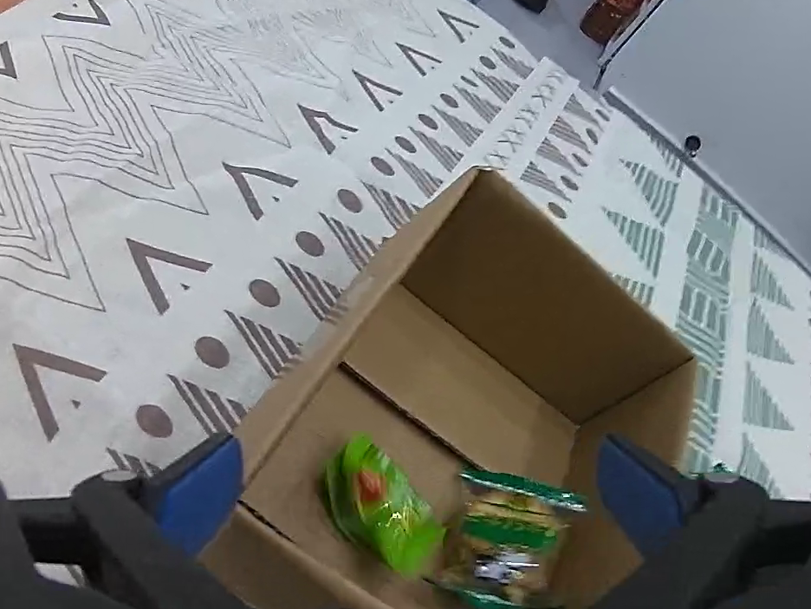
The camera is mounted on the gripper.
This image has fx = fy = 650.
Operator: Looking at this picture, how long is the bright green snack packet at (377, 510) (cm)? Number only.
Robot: 5.9
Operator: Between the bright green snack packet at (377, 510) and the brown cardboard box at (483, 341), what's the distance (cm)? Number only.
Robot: 13.2
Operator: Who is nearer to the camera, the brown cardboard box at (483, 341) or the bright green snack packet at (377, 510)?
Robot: bright green snack packet
